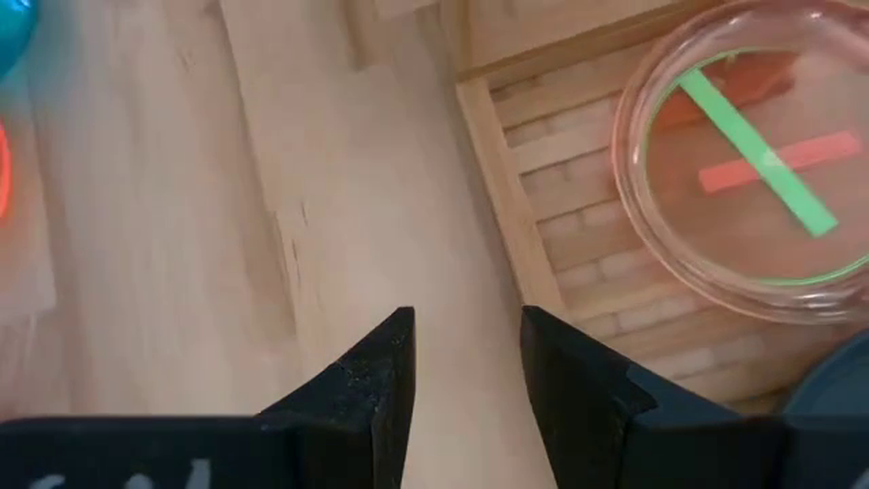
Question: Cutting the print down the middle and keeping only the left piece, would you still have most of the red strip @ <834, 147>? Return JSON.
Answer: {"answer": "no"}

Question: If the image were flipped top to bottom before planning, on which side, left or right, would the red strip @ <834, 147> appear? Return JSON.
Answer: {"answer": "right"}

